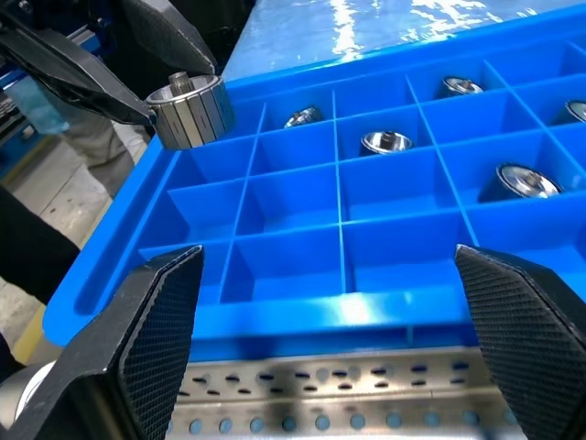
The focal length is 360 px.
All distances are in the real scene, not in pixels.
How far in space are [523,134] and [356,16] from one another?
457 millimetres

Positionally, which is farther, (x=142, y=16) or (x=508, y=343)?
(x=142, y=16)

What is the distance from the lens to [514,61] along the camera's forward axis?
247 mm

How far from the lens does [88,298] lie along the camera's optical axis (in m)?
0.162

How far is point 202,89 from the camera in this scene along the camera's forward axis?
13.6 cm

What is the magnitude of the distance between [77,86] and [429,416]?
190 mm

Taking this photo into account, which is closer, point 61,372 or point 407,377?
point 61,372

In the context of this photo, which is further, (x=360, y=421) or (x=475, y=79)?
(x=475, y=79)

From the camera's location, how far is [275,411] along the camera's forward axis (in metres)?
0.172

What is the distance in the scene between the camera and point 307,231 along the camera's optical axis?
0.183 m

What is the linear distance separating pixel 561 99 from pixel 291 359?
0.223m

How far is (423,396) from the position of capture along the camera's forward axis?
0.527 ft

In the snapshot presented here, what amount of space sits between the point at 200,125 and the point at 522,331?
0.120 m

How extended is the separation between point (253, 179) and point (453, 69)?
166 millimetres

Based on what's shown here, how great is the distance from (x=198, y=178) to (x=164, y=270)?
0.640 ft

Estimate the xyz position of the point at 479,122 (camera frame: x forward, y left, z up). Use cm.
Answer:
(23.2, -12.3, 6.5)

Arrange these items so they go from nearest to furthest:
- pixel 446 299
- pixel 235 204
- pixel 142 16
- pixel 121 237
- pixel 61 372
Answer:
pixel 61 372 < pixel 446 299 < pixel 142 16 < pixel 121 237 < pixel 235 204

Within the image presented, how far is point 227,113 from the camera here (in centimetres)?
14.5

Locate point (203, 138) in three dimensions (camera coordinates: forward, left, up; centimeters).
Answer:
(14.2, 3.3, 3.3)

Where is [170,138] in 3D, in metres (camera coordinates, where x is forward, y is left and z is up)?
(0.140, 0.045, 0.032)

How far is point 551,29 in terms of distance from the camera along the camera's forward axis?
230 millimetres

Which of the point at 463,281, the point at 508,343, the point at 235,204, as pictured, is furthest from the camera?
the point at 235,204

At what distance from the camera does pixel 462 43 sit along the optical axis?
9.57 inches
